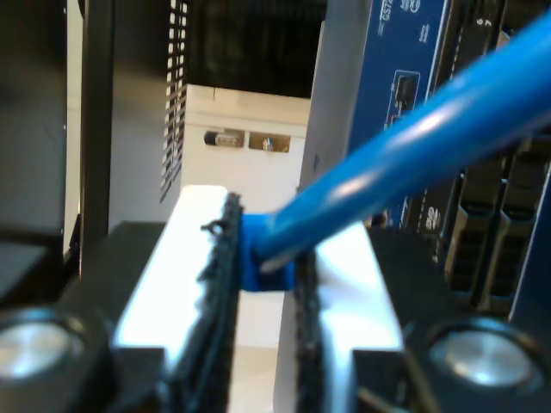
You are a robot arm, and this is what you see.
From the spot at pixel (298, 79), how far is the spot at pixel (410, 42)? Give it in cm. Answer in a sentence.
Taking depth into account, the spot at pixel (298, 79) and the spot at pixel (410, 42) are 236.5 centimetres apart.
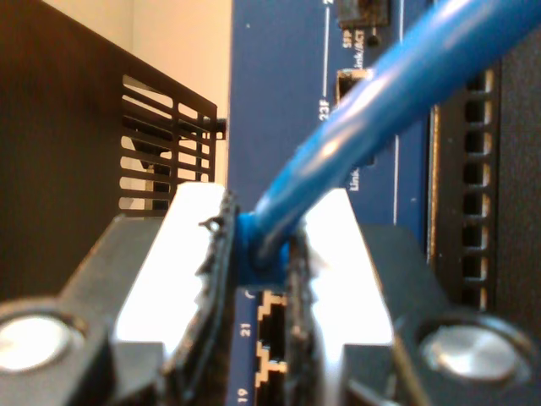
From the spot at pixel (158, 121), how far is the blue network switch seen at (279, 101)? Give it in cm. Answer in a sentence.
Taking depth into account, the spot at pixel (158, 121) and the blue network switch seen at (279, 101) are 33.4 centimetres apart.
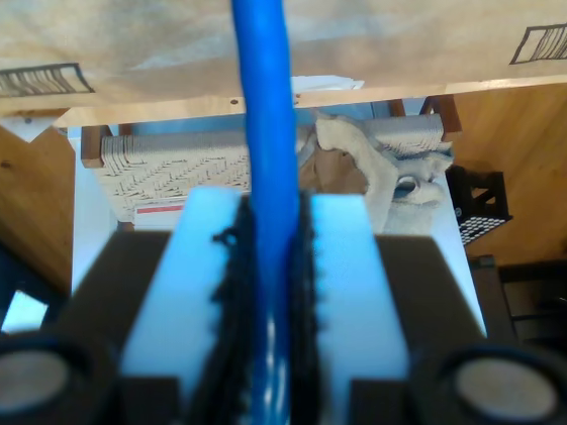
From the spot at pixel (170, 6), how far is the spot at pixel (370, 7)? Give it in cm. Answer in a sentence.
Taking depth into account, the spot at pixel (170, 6) and the spot at pixel (370, 7) are 10.7 centimetres apart.
